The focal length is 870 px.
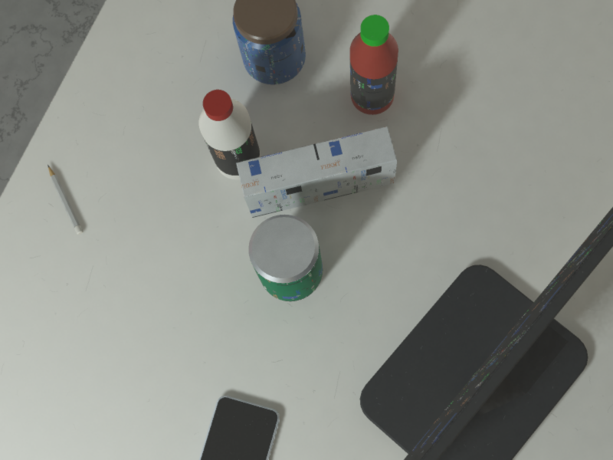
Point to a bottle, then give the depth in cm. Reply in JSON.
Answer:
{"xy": [373, 66], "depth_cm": 94.4}

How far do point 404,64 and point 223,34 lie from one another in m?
0.232

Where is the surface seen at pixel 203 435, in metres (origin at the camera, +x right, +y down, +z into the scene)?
(-0.115, 0.229, 0.972)

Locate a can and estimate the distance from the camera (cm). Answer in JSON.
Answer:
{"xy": [286, 257], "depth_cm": 90.8}

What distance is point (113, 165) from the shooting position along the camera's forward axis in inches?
41.93

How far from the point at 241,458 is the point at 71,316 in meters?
0.259

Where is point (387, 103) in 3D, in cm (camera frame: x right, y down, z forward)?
(9.7, -15.2, 104.4)

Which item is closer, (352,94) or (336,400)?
(336,400)

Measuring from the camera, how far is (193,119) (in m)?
1.075

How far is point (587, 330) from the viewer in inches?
38.53

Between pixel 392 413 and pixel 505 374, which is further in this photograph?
pixel 392 413

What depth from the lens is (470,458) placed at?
940mm

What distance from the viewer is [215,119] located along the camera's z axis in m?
0.904

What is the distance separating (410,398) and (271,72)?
41.2cm

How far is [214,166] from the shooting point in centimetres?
105.7

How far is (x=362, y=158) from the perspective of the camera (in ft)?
3.156

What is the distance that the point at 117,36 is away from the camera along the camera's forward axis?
1.112m

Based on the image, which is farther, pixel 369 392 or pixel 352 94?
pixel 352 94

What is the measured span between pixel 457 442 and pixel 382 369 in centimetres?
11.2
